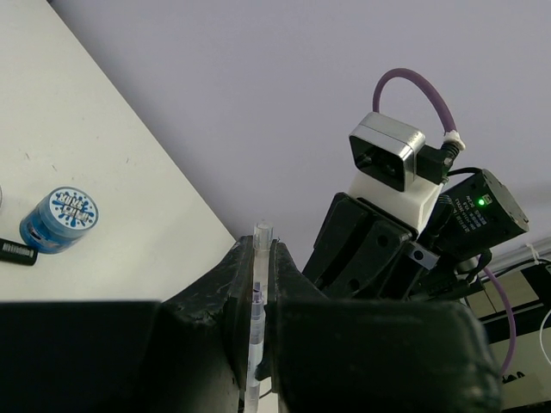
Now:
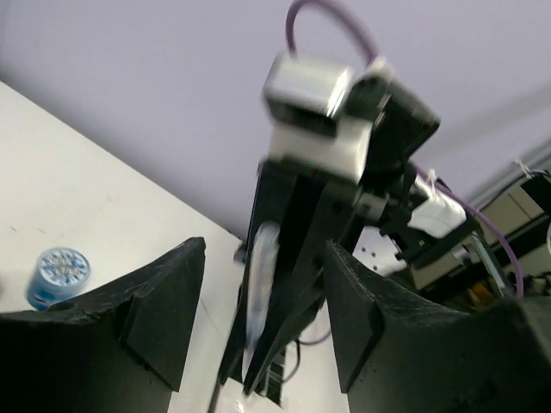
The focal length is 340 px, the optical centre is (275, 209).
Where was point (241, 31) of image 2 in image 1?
[310, 43]
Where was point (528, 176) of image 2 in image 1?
[535, 262]
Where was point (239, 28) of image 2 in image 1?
[309, 40]
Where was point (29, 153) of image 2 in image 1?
[64, 89]
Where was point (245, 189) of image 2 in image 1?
[260, 195]
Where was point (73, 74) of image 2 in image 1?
[131, 31]
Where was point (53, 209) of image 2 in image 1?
[72, 150]
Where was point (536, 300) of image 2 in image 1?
on the gripper
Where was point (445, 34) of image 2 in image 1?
[498, 106]
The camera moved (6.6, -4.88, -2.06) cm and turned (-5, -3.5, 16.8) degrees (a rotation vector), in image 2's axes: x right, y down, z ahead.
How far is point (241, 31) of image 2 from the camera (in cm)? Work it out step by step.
In image 1: (310, 43)
Lens distortion: small
Without the rotation = (310, 43) rotated by (5, 3.5, -16.8) degrees = (276, -2)
Shift in x = 276 − 241 = 35 px
Pixels from centre = 276 − 275 = 1 px
Depth = (focal length × move right − pixels from centre × move ahead) ÷ shift = (340 × 6.6 − 1 × (-2.06)) ÷ 35 = (2244 − (-2.06)) ÷ 35 = 2246.06 ÷ 35 = 64.2 cm
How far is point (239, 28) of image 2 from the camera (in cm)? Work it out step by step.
In image 1: (309, 40)
Lens distortion: small
Without the rotation = (309, 40) rotated by (5, 3.5, -16.8) degrees = (274, -5)
Shift in x = 274 − 239 = 35 px
Pixels from centre = 274 − 275 = -1 px
Depth = (focal length × move right − pixels from centre × move ahead) ÷ shift = (340 × 6.6 − (-1) × (-2.06)) ÷ 35 = (2244 − 2.06) ÷ 35 = 2241.94 ÷ 35 = 64.1 cm
